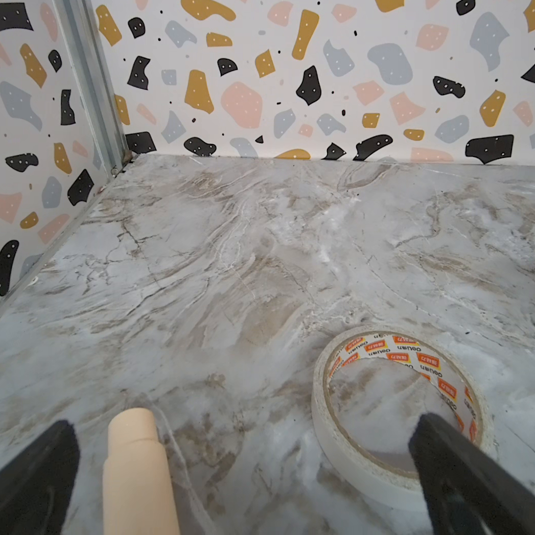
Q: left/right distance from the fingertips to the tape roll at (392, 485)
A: right: 7.1 cm
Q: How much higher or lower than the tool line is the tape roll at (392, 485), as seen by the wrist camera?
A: down: 8.0 cm
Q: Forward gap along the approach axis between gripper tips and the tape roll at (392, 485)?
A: 3.5 cm
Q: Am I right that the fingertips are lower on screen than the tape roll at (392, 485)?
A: no
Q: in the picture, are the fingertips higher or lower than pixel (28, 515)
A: higher
